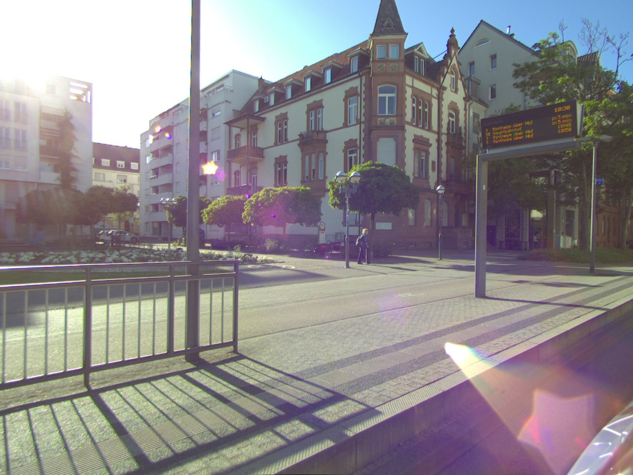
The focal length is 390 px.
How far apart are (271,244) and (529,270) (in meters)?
16.4

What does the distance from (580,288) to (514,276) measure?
3203mm

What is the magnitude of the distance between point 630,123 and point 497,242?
16600 millimetres

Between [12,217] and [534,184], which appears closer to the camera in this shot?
[534,184]

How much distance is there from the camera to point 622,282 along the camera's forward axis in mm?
10166

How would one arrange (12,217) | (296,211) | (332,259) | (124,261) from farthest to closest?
(12,217) > (296,211) > (332,259) > (124,261)

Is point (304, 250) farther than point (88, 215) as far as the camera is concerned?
No

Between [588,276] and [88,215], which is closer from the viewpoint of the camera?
[588,276]

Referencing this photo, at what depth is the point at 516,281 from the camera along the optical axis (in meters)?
10.7

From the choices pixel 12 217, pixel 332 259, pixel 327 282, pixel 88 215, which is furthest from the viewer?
pixel 12 217

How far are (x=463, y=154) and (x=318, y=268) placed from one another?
1011 inches

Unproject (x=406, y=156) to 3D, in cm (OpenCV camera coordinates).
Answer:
(694, -603, 3044)

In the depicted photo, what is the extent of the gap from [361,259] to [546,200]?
21036 millimetres

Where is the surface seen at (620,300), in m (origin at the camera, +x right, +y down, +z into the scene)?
(5.35, 1.07, 7.15)

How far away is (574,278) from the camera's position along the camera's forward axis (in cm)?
1138

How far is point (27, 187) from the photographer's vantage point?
42.1 metres

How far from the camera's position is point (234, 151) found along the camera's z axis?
40.7m

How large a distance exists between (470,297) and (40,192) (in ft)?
141

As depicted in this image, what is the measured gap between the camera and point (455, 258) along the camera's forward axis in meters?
21.4

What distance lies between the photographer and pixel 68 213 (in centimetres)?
3301

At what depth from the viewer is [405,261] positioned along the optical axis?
62.4ft

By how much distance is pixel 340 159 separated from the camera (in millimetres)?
32451

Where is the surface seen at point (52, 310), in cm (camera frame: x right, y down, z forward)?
(-498, 133, 722)
